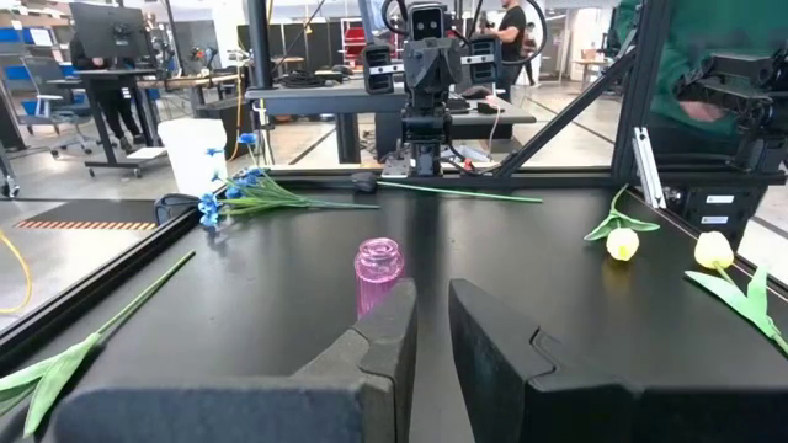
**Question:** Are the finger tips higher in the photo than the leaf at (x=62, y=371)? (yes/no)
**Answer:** Yes

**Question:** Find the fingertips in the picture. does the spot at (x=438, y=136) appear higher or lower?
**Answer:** Higher

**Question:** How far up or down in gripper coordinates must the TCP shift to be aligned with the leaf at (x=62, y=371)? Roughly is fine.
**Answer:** 0.16 m down

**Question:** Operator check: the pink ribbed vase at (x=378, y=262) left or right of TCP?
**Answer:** Left

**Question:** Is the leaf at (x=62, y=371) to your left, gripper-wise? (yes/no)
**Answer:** Yes

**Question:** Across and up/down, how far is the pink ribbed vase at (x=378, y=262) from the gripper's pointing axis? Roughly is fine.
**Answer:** 0.03 m left, 0.10 m down

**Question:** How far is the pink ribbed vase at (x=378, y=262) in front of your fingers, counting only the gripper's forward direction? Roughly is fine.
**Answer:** 0.23 m

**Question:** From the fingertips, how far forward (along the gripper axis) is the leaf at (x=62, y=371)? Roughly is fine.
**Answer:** 0.16 m

